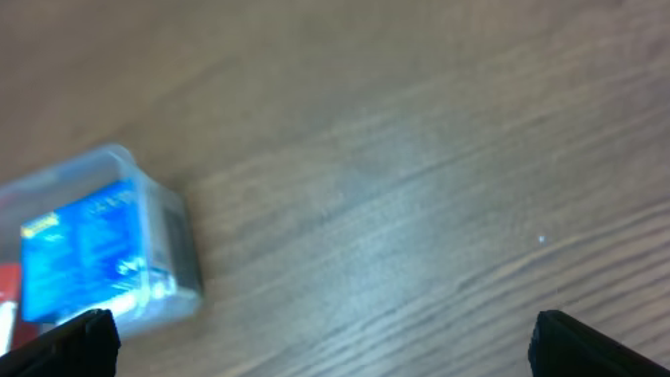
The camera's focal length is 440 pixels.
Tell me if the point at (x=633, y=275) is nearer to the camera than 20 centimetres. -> nope
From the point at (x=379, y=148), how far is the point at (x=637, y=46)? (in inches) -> roughly 9 inches
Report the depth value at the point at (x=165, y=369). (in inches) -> Approximately 14 inches.
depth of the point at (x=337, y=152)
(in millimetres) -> Close to 385 millimetres.
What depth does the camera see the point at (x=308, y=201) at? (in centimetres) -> The depth is 38 centimetres.
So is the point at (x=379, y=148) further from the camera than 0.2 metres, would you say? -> yep
